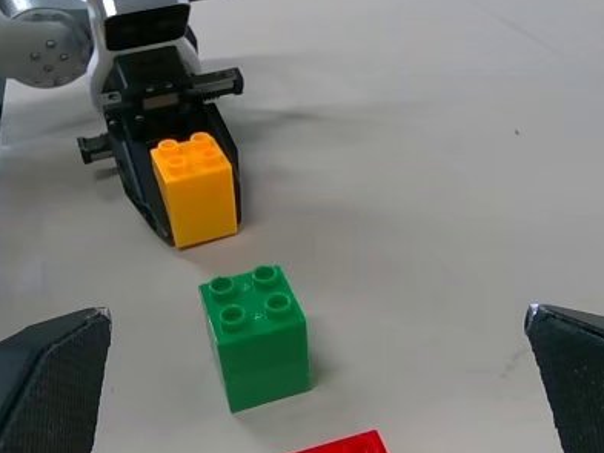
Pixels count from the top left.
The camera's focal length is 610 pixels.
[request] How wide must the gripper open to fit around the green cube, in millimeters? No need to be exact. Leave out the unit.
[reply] 31
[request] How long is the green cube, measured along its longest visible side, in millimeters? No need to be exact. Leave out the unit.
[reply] 45
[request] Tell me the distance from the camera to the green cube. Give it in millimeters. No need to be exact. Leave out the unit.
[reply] 198
